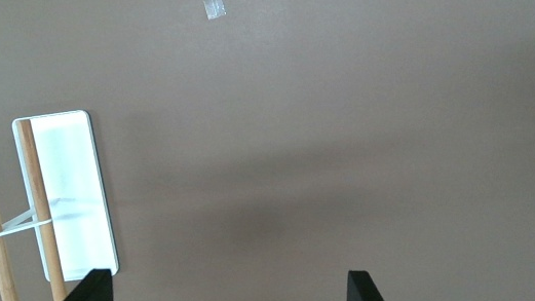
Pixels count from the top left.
Operator: How far do I need to slide sideways to line up with the small pale scrap at pixel (214,6)? Measure in m. Return JSON. Use signs: + is right.
Robot: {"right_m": -0.046}
Operator: Please tell me the depth of the small pale scrap at pixel (214,6) as seen from the camera. Measure in m. Return JSON.
Robot: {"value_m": 0.521}
